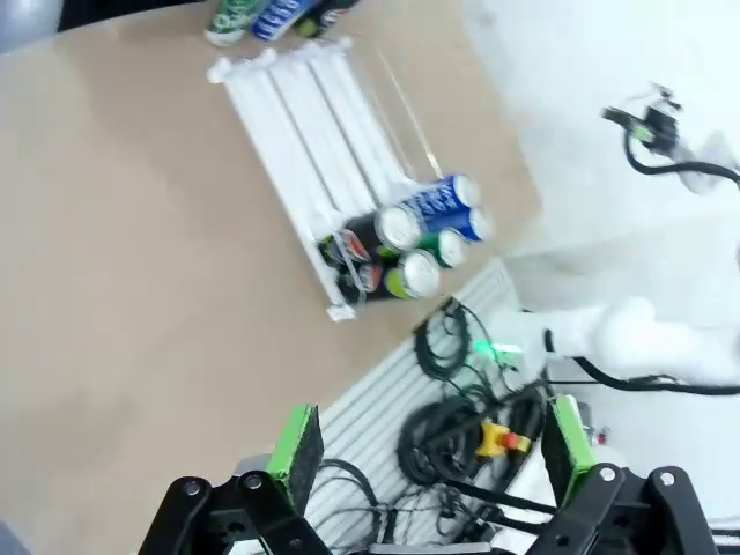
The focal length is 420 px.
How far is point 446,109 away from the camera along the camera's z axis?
0.782 m

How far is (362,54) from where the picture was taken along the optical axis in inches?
25.65

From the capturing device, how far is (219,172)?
48.0 centimetres

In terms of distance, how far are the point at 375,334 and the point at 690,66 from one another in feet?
5.469

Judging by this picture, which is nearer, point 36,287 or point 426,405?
point 36,287

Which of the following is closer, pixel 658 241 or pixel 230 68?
pixel 230 68

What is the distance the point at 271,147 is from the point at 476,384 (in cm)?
73.1

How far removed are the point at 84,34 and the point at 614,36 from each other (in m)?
1.812

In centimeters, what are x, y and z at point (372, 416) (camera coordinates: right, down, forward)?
(0.8, 25.7, 77.2)

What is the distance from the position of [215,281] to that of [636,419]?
2283 mm

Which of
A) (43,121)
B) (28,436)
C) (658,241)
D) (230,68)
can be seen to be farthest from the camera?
(658,241)

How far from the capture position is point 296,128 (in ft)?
1.809

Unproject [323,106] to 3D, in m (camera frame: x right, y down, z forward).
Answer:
(-0.067, -0.257, 0.580)

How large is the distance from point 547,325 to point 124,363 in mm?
845

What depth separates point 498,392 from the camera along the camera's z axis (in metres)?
1.008

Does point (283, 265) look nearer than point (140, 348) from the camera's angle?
No

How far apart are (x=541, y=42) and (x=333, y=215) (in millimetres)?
1608

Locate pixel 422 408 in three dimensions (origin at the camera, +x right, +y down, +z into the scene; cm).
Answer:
(11.3, 26.4, 84.4)

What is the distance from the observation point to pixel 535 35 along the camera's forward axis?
5.084 ft

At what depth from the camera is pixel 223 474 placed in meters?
0.440

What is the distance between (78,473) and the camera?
13.16 inches

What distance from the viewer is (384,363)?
2.627 ft

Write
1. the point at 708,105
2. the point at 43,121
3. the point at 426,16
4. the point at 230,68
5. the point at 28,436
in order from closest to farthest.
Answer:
the point at 28,436 < the point at 43,121 < the point at 230,68 < the point at 426,16 < the point at 708,105
